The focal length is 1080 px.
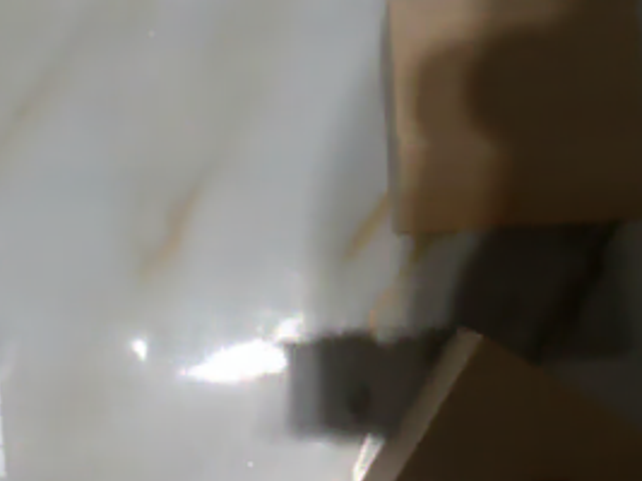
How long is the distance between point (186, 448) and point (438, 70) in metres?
0.138

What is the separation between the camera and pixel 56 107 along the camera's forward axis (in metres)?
0.327

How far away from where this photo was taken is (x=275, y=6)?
32.6 cm

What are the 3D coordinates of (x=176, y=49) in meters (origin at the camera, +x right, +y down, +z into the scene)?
(-0.043, -0.057, 0.327)

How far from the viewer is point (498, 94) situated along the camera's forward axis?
265mm

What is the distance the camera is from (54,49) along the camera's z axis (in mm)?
327

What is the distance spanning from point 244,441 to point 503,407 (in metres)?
0.092

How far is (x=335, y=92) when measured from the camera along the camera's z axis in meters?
0.326

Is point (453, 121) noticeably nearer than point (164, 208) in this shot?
Yes

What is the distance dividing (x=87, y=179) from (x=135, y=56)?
0.130 feet

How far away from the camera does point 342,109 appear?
12.81 inches

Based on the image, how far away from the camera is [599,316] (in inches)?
12.70

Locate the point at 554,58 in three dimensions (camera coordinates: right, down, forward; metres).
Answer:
(0.057, -0.044, 0.265)

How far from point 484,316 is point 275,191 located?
2.87 inches

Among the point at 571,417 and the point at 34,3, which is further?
the point at 34,3

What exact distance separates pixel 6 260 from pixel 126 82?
6.5 centimetres

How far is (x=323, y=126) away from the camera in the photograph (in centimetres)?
32.5

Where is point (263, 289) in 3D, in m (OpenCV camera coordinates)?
(-0.017, 0.015, 0.325)

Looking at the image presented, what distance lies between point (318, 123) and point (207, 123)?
0.033 meters

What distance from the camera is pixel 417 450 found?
0.265 meters
